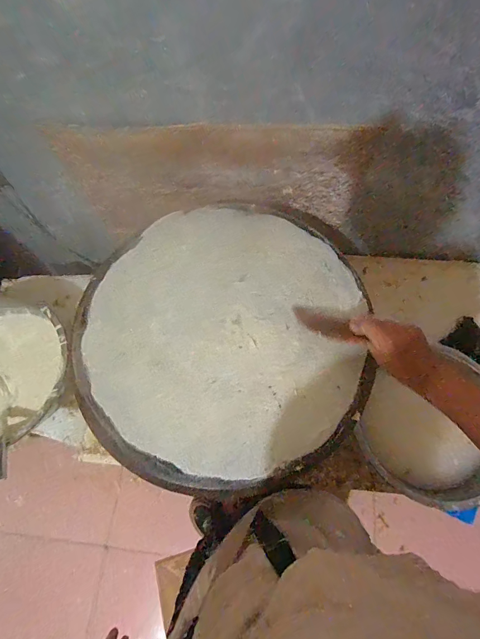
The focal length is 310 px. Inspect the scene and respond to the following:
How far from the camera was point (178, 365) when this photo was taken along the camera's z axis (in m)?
0.528

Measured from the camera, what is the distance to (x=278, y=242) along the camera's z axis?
626mm

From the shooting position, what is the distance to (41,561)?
1115 mm

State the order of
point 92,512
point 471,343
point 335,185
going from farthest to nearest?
point 92,512
point 471,343
point 335,185

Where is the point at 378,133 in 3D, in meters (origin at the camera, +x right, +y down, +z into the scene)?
(0.261, -0.352, 0.594)

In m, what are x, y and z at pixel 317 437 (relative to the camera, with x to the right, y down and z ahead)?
(0.123, 0.188, 0.499)

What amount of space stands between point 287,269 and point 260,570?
46.6cm

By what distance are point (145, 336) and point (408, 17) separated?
60.2 cm

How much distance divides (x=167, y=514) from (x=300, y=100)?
1.736 meters

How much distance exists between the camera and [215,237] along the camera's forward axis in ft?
2.088

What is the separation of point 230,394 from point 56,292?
0.755 meters

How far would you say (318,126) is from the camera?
575 mm

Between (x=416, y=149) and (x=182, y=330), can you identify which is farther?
(x=416, y=149)

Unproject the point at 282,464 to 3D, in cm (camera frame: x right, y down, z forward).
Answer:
(6.5, 22.5, 48.6)

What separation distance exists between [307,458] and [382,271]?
0.640 metres

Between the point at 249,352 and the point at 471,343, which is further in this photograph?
the point at 471,343

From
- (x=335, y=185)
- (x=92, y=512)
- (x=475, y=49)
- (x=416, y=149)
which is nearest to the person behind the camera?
(x=475, y=49)

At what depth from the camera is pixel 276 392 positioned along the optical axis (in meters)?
0.517

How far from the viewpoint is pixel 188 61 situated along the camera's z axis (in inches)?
21.30

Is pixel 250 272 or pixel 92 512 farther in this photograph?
pixel 92 512

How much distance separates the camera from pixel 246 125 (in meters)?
0.619

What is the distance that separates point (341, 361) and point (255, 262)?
24.2 centimetres

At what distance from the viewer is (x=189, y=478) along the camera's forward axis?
482 millimetres
